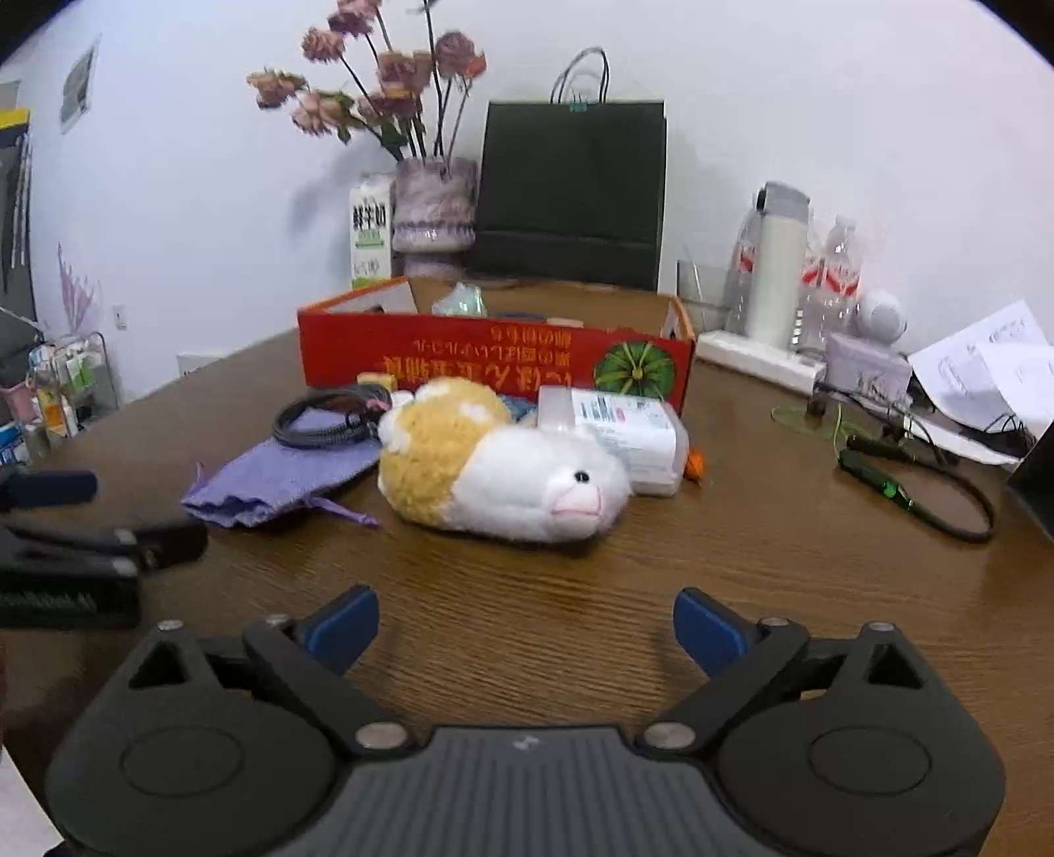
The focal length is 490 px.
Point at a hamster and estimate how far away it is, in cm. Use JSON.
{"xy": [501, 469], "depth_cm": 20.6}
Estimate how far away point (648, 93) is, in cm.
53.6
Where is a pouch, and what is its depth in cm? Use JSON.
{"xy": [277, 475], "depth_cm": 26.2}
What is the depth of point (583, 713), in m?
0.15
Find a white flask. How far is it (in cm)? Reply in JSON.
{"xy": [778, 264], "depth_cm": 48.8}
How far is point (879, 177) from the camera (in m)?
0.47
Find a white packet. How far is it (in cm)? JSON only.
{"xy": [620, 429], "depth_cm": 25.3}
